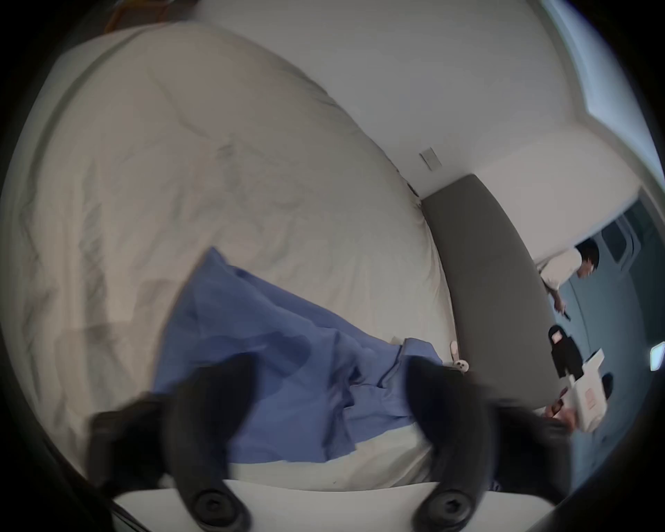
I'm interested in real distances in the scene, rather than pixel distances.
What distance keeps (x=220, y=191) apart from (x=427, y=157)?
139.9cm

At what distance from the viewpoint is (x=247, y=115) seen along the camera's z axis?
0.284 metres

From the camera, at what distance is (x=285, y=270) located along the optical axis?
9.13 inches

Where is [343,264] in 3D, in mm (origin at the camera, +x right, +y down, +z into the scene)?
(17, -5, 325)

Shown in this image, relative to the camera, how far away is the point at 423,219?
117.3cm

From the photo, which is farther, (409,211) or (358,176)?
(409,211)

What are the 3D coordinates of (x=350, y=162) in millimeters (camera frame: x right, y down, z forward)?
(54, -325, 558)

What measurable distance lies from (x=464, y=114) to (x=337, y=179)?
1.200m

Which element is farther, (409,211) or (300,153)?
(409,211)

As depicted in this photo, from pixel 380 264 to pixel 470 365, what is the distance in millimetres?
715

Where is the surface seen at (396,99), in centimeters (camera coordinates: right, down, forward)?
(37.5, -99.4, 85.6)

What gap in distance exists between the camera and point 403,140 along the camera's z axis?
1068 mm

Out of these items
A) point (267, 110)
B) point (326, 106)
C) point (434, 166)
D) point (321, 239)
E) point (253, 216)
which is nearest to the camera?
point (253, 216)

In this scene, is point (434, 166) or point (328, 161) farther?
point (434, 166)

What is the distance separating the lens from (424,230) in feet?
3.365

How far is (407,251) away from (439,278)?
0.361 metres

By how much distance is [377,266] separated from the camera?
41.4 cm

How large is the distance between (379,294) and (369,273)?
4.6 centimetres

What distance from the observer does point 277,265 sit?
0.225m

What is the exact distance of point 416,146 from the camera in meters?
1.086

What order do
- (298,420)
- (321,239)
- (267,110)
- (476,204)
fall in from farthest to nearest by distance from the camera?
1. (476,204)
2. (267,110)
3. (321,239)
4. (298,420)

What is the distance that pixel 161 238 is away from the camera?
0.132 metres

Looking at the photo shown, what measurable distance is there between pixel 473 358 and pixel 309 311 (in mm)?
873
